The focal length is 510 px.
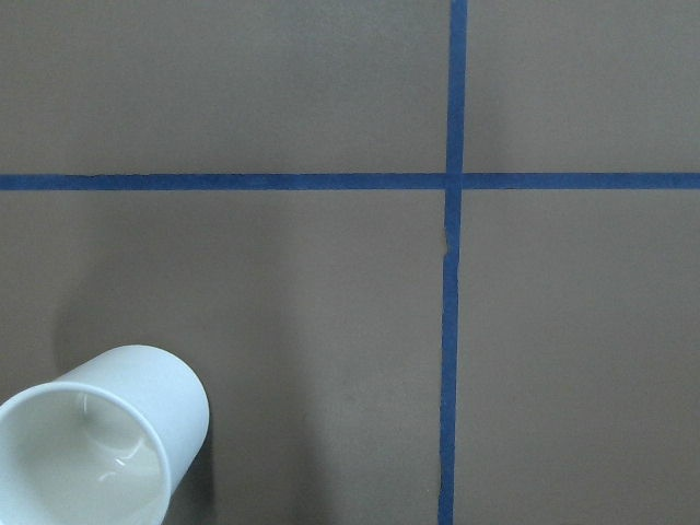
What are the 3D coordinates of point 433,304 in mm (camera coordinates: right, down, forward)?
(52, 28, 323)

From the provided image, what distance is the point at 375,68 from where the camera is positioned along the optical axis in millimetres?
307

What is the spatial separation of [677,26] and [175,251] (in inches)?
13.25

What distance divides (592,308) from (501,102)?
0.142 m

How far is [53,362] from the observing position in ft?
1.079

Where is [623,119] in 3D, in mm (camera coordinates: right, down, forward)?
(167, -86, 309)

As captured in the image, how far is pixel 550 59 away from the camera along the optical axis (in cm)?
30.6

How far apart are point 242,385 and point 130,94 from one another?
0.195 metres

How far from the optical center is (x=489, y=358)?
32.6 centimetres

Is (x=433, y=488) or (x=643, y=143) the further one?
(x=433, y=488)

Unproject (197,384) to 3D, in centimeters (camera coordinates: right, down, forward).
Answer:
(-9.7, 7.8, 31.8)

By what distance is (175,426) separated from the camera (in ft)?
0.884

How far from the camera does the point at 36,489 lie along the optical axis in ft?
0.920

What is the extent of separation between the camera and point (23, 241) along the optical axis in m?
0.320

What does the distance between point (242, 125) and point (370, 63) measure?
3.40 inches

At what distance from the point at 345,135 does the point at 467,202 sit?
0.285 feet

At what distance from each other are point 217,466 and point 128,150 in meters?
0.212

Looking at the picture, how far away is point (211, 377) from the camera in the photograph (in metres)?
0.329

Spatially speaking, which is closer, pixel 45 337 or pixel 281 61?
pixel 281 61

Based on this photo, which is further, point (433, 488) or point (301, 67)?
point (433, 488)

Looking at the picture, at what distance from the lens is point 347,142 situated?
312mm
